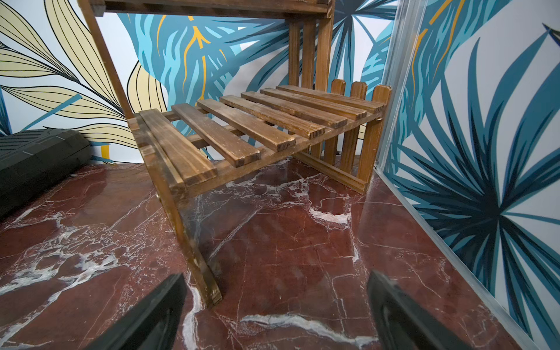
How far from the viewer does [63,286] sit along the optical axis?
233 mm

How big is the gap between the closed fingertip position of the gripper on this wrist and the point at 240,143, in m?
0.12

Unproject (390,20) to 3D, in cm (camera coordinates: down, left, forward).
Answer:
(-28.0, -22.9, 38.8)

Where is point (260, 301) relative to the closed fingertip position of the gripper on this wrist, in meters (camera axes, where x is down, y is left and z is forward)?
(0.082, 0.017, 0.120)

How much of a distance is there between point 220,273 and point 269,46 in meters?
0.40

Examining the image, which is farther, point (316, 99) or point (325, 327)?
point (316, 99)

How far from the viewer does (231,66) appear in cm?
42.1

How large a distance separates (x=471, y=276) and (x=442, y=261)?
0.08 m

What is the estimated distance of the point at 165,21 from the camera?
38.0 centimetres

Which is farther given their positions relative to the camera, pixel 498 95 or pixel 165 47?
pixel 165 47

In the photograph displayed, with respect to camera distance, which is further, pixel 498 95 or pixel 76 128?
pixel 76 128

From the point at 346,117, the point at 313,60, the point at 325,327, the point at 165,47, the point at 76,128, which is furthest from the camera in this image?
the point at 76,128

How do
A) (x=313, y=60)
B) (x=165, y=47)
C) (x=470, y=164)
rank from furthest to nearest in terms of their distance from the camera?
1. (x=165, y=47)
2. (x=313, y=60)
3. (x=470, y=164)

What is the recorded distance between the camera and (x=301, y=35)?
14.60 inches

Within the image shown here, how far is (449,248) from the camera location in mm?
322

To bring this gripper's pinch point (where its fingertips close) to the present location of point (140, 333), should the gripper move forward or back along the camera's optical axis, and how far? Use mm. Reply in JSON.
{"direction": "back", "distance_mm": 29}

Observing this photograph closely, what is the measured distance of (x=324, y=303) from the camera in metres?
0.21

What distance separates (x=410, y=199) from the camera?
41.6 centimetres

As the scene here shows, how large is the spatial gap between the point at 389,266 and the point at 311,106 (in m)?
0.23

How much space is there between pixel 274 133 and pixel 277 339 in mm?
186

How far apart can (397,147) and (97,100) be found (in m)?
0.68

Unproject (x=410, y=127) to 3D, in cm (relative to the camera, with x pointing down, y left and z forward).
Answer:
(-8.5, -27.7, 40.2)

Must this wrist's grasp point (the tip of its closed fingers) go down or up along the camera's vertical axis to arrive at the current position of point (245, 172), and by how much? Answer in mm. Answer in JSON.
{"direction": "up", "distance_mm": 50}

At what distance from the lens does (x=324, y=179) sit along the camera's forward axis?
40.4cm

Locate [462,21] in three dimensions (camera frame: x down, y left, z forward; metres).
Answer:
(-0.203, -0.271, 0.283)

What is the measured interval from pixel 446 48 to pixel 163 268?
51.2cm

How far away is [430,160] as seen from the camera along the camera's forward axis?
0.35 m
